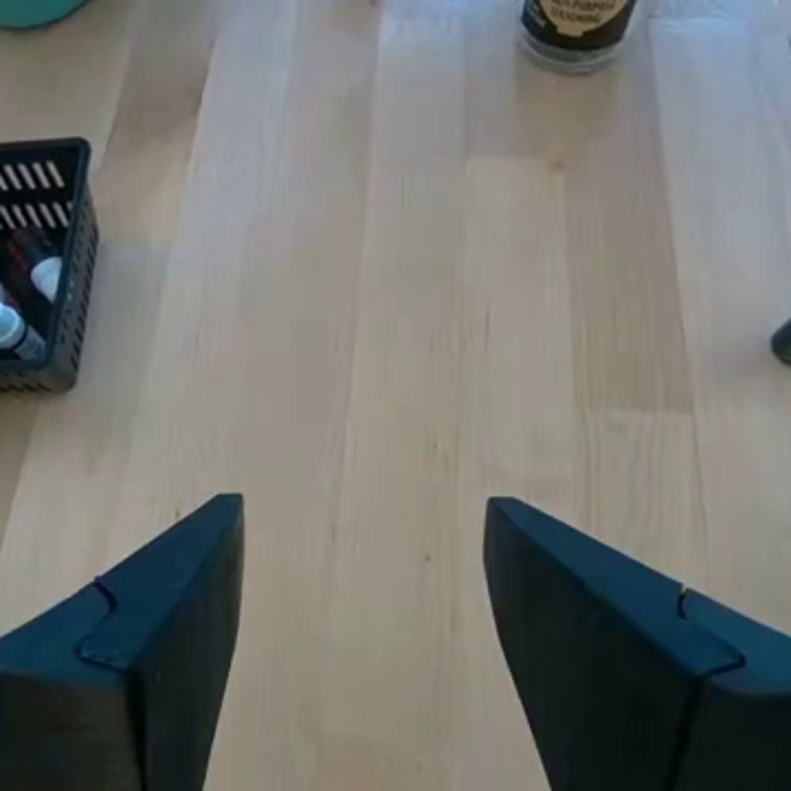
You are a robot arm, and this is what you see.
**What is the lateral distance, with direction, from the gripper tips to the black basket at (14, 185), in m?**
Left: 0.142 meters.

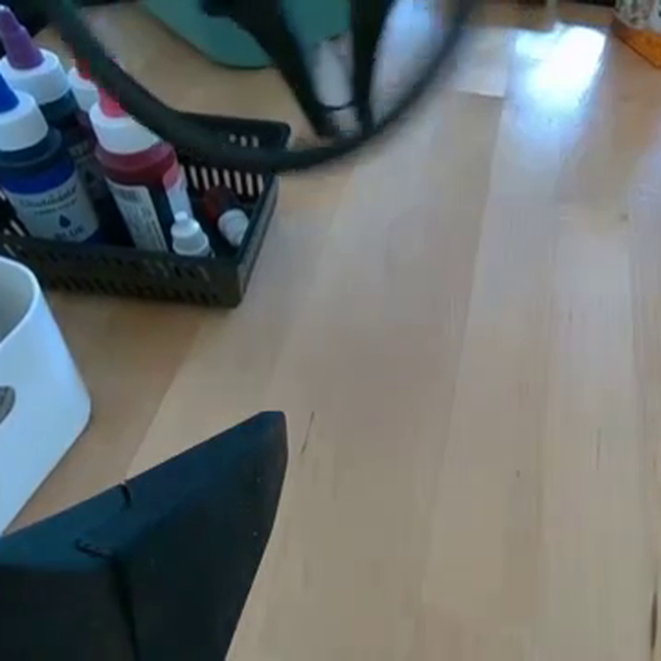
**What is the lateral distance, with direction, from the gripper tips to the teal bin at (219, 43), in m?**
Left: 0.163 meters.

